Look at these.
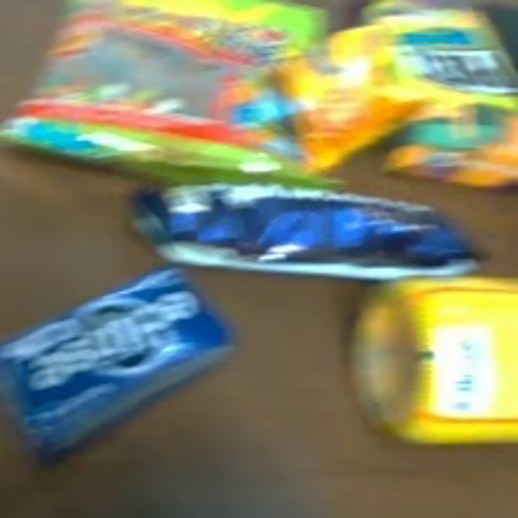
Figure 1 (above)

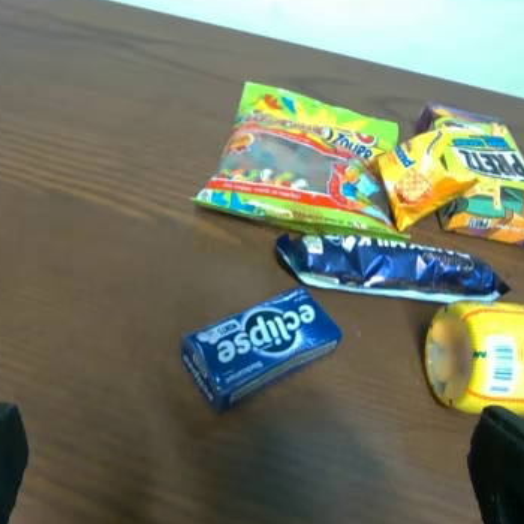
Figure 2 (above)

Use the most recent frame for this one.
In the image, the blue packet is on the right.
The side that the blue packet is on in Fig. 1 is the left.
